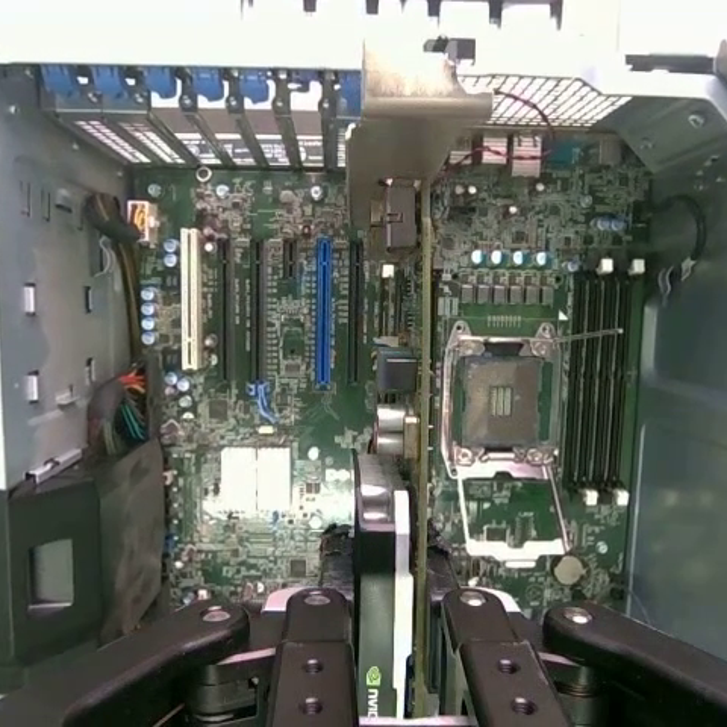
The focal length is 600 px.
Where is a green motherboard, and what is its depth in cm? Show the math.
Pixel: (268, 412)
Opposite edges: (163, 400), (635, 373)
Span in the image = √((635 - 163)² + (400 - 373)²) = 473 px
Physical span ≈ 30.4 cm
Depth = focal length × physical span / span in the image = 600 × 30.4 / 473 = 38.6 cm
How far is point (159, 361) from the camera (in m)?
0.372
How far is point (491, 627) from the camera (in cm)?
9.7
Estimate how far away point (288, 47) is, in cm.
21.7
